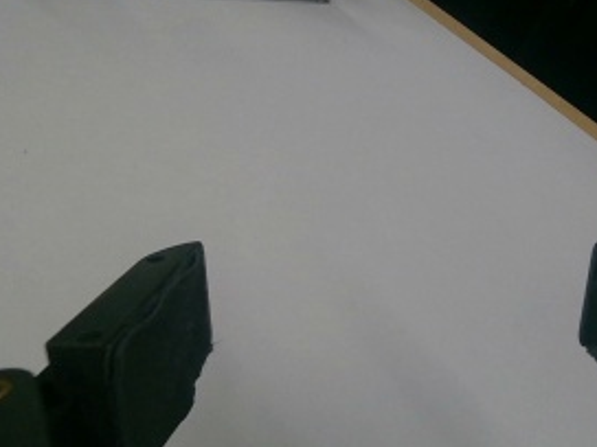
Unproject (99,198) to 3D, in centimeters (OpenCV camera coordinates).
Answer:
(-7.8, -1.0, 19.9)

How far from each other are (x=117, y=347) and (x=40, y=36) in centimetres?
25.6

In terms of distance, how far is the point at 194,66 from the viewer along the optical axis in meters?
0.285

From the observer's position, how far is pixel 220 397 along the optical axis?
154 mm

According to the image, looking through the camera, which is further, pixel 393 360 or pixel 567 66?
pixel 567 66

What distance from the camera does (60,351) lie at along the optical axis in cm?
6.4

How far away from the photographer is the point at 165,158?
0.225 m

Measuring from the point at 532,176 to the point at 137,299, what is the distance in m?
0.300

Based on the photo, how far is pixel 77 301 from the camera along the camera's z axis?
0.543 ft

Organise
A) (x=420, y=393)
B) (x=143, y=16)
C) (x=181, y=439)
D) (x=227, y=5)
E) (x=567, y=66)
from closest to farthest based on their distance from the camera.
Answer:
(x=181, y=439), (x=420, y=393), (x=143, y=16), (x=227, y=5), (x=567, y=66)

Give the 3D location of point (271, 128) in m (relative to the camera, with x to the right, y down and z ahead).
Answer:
(-0.014, -0.052, 0.264)

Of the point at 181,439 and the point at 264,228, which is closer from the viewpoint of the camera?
the point at 181,439

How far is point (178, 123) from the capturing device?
24.6 cm

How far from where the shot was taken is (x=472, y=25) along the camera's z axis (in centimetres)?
146.2

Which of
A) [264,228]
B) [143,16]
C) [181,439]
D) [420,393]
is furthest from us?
[143,16]

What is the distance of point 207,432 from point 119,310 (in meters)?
0.089

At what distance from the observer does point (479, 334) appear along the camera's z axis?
0.653 ft

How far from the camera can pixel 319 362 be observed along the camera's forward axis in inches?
6.72

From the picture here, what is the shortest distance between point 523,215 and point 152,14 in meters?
0.262

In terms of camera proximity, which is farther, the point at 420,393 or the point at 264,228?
the point at 264,228

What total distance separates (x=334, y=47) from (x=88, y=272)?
258 mm

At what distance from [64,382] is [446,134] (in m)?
0.292

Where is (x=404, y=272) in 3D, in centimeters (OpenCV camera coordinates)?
(4.9, 2.3, 21.3)
